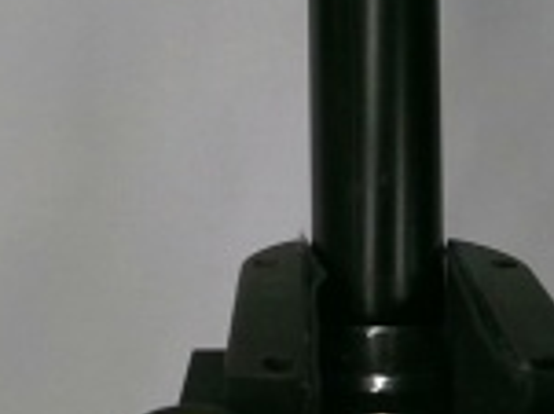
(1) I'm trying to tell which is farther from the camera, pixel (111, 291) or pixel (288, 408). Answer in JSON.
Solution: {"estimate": "pixel (111, 291)"}
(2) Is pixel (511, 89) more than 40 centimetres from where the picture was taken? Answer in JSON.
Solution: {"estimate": false}
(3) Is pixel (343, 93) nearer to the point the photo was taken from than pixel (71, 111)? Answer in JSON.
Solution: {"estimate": true}
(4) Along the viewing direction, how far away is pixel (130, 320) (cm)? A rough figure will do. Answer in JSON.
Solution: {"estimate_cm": 20}
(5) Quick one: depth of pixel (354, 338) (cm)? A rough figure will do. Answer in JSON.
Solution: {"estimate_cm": 8}
